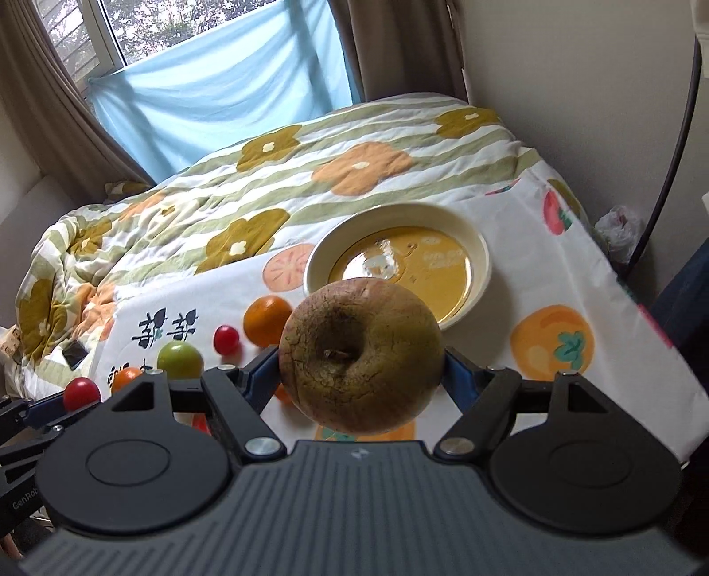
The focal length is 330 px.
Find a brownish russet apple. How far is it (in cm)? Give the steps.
Location: (361, 355)
Opposite edges: (278, 363), (444, 350)
Span in the image = sqrt((444 - 278)^2 + (363 - 350)^2) = 167 px
True span: about 6.2 cm
Depth = focal length * true span / span in the image = 330 * 6.2 / 167 = 12.3 cm
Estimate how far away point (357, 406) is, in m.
0.105
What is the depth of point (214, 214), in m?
0.979
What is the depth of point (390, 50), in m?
1.215
